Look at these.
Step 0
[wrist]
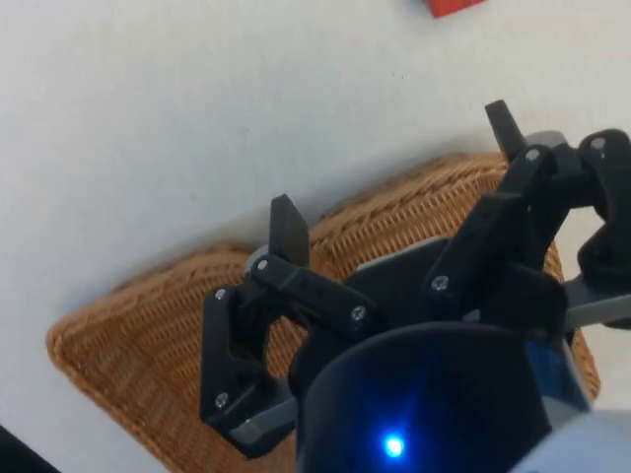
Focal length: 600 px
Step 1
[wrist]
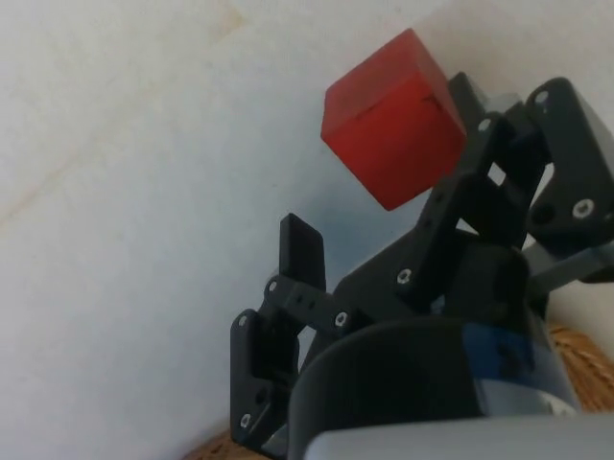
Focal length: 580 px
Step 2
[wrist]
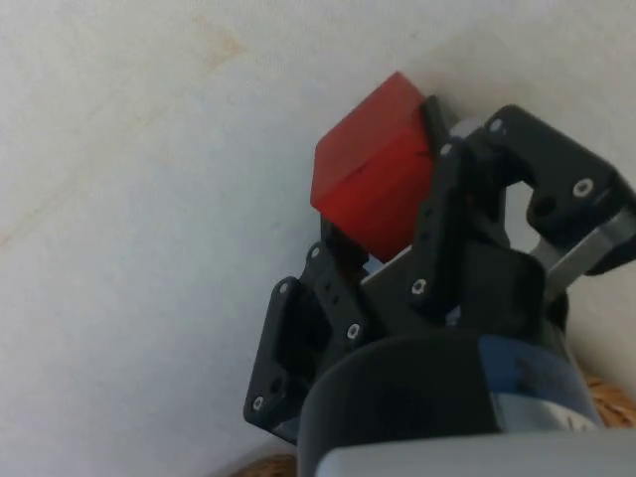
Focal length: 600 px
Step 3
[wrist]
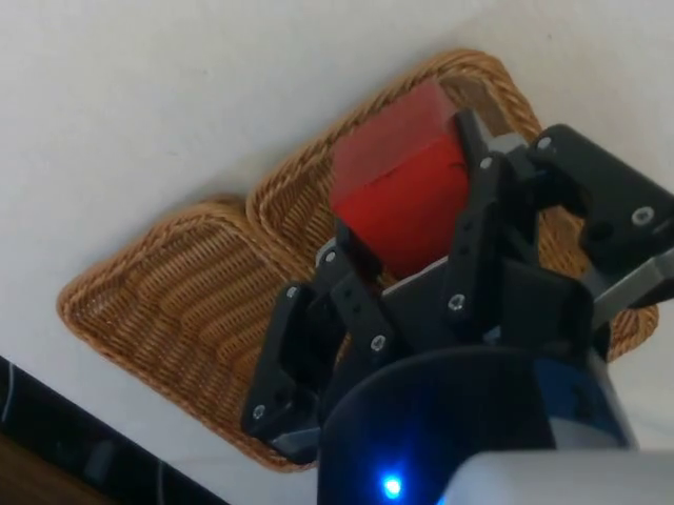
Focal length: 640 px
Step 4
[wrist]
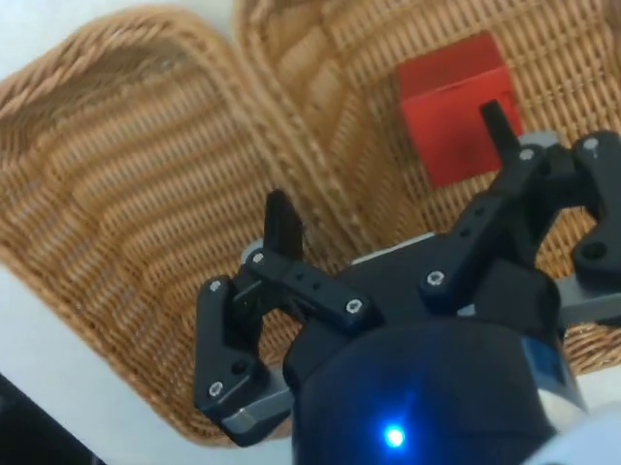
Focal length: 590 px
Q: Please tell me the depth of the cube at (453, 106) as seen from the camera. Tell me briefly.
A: It's 26.6 cm away.
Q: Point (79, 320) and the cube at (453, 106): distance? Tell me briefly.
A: I get 27.2 cm.
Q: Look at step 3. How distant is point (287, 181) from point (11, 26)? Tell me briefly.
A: approx 21.5 cm
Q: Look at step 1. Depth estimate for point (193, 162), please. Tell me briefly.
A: It's about 31.7 cm away.
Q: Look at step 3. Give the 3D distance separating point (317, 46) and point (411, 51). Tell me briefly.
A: My estimate is 6.2 cm.
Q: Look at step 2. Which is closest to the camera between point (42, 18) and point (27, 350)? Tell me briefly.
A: Should be point (42, 18).
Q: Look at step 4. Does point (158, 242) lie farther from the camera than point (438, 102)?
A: Yes.
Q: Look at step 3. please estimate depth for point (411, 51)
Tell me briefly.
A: Close to 42.1 cm.
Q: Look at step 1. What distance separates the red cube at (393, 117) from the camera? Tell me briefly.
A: It's roughly 23.5 cm from the lens.
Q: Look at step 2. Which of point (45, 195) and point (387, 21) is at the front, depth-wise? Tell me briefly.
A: Point (387, 21) is closer.
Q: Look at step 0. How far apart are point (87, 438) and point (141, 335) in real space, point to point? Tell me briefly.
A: Approximately 18.1 cm.
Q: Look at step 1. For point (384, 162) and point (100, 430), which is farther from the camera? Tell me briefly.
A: It's point (100, 430).
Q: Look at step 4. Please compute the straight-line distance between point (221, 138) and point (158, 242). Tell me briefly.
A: About 9.7 cm apart.
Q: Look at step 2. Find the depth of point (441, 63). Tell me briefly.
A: About 24.6 cm.
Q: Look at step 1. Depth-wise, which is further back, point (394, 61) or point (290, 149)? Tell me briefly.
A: Farther: point (290, 149)
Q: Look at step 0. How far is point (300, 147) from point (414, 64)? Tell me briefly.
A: Straight line: 10.1 cm.
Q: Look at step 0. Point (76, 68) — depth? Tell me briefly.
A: It's roughly 41.2 cm from the lens.
